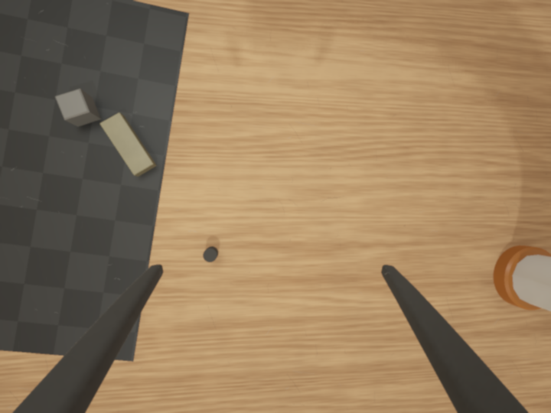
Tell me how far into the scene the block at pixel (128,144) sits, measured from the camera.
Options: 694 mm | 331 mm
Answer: 331 mm
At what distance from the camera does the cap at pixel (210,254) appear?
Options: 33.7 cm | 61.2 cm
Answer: 33.7 cm
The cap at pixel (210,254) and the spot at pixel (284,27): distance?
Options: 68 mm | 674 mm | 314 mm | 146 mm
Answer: 314 mm
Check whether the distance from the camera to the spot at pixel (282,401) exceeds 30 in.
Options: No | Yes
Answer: No
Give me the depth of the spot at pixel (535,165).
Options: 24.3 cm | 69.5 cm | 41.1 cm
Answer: 41.1 cm
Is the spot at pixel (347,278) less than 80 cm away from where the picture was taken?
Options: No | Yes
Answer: Yes
